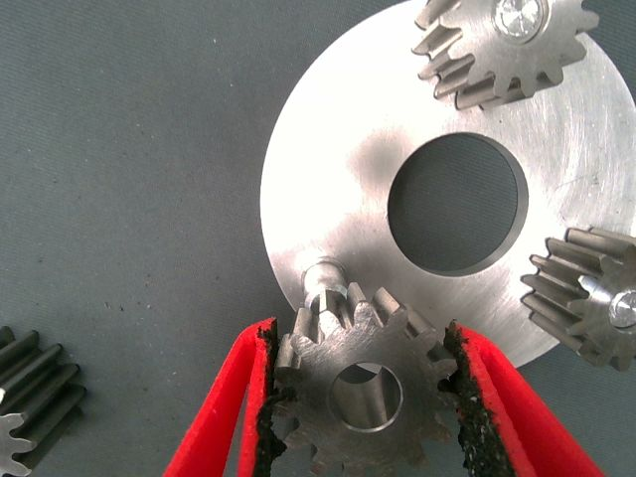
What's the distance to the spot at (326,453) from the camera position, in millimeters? Depth: 82 mm.
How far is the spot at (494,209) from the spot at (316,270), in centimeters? roughly 7.1 cm
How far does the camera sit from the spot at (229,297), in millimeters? That's 143 mm.
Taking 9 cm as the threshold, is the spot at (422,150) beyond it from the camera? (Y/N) Y
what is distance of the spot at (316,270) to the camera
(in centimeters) That's 12.8 cm.
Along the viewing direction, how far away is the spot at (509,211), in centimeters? It's roughly 14.4 cm from the lens.
